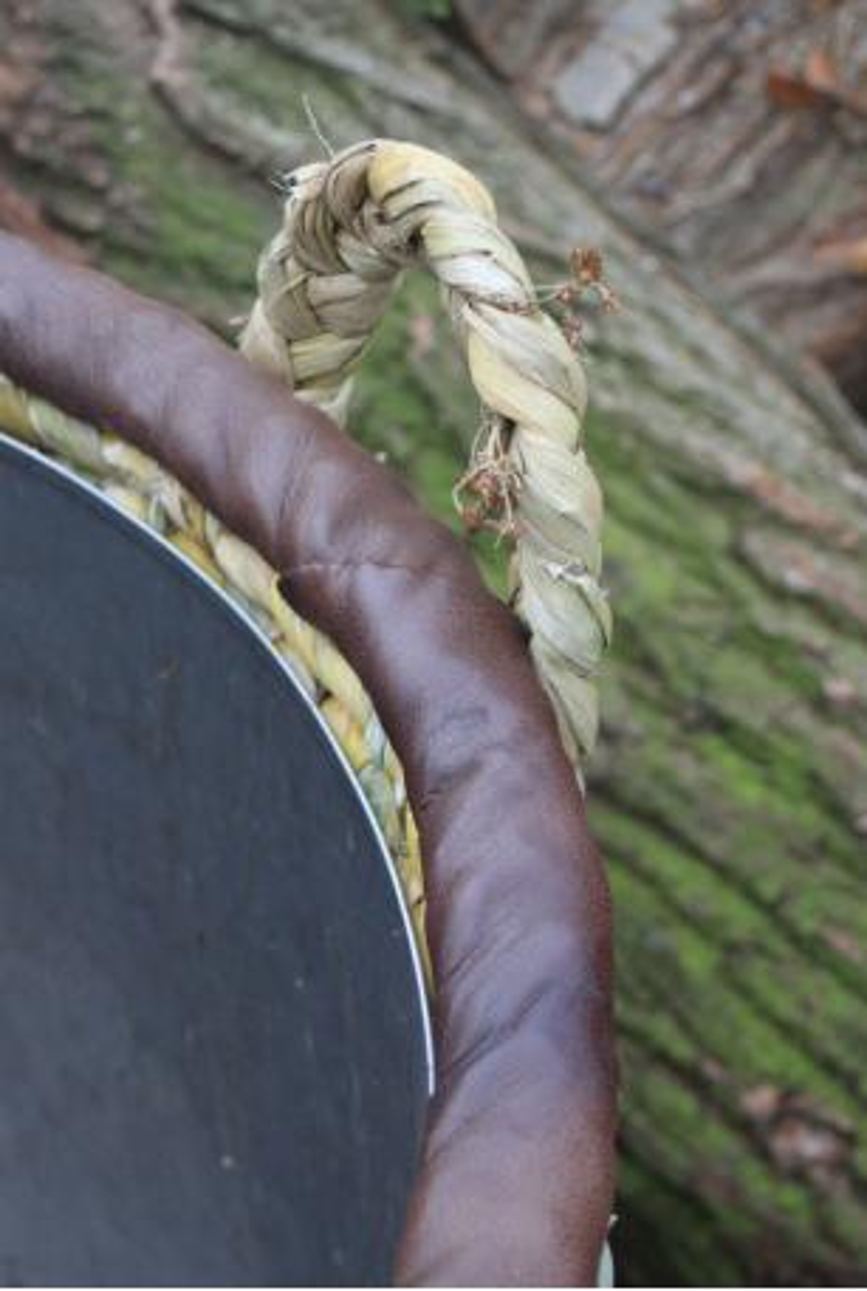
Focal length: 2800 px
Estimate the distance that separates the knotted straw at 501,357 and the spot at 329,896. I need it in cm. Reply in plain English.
The knotted straw at 501,357 and the spot at 329,896 sit about 14.8 cm from each other.
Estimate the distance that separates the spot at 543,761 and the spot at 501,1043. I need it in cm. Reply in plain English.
The spot at 543,761 and the spot at 501,1043 sit about 6.0 cm from each other.
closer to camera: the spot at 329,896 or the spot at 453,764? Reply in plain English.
The nearer to the camera, of the spot at 329,896 and the spot at 453,764, is the spot at 453,764.
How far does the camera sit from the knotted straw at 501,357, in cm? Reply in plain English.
The distance between the lens and the knotted straw at 501,357 is 55.8 cm.
